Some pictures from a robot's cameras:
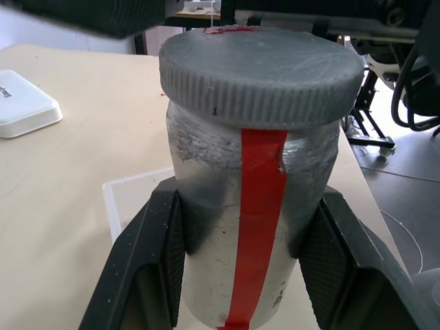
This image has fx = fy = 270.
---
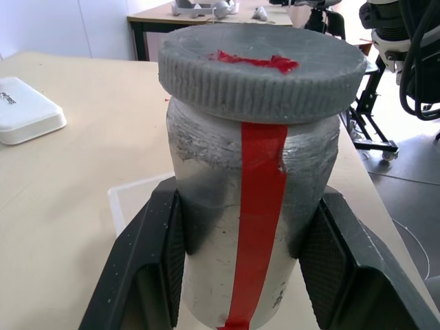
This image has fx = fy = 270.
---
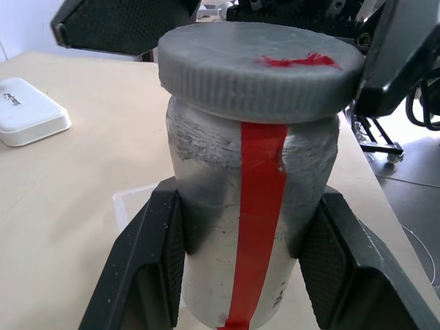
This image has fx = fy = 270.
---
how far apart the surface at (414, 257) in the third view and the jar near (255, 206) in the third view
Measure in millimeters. about 238 millimetres
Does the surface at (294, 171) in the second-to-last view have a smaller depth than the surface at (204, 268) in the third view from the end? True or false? true
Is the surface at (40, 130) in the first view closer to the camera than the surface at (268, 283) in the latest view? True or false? false
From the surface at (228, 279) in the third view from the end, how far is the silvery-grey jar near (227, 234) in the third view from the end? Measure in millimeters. about 20 millimetres
